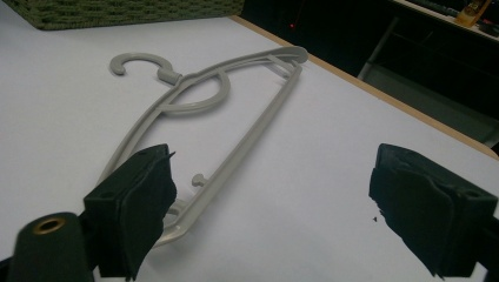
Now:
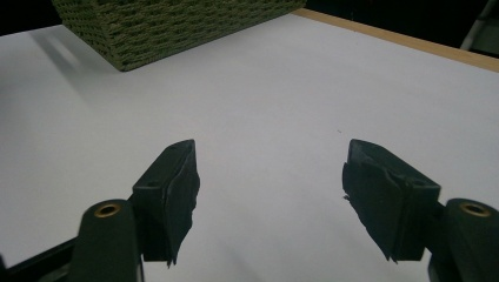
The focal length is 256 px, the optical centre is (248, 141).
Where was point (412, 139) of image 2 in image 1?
[315, 133]
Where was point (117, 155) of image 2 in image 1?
[33, 112]
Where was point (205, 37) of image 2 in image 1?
[142, 17]
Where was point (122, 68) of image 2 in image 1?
[41, 26]
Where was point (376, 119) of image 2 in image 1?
[290, 115]
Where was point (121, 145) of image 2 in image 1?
[40, 103]
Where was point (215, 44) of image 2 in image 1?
[152, 26]
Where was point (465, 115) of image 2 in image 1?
[351, 122]
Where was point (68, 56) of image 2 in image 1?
out of view
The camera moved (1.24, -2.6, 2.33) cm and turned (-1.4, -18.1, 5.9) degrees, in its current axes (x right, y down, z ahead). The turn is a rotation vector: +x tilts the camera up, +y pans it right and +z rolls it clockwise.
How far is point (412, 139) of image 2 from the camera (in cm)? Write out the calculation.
Same point in image 1: (315, 133)
Lens distortion: small
With the camera's turn undone = (315, 133) rotated by (1.4, 18.1, -5.9) degrees = (411, 113)
Shift in y = 113 - 139 = -26 px
Pixels from centre = 113 - 141 = -28 px
Depth = (focal length * move down - pixels from centre * move ahead) / shift = (256 * (-2.6) - (-28) * 2.33) / (-26) = (-665.6 - (-65.24)) / (-26) = -600.36 / (-26) = 23.1 cm
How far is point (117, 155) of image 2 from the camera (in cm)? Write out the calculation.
Same point in image 1: (33, 112)
Lens distortion: small
With the camera's turn undone = (33, 112) rotated by (1.4, 18.1, -5.9) degrees = (143, 126)
Shift in y = 126 - 155 = -29 px
Pixels from centre = 126 - 141 = -15 px
Depth = (focal length * move down - pixels from centre * move ahead) / shift = (256 * (-2.6) - (-15) * 2.33) / (-29) = (-665.6 - (-34.95)) / (-29) = -630.65 / (-29) = 21.7 cm
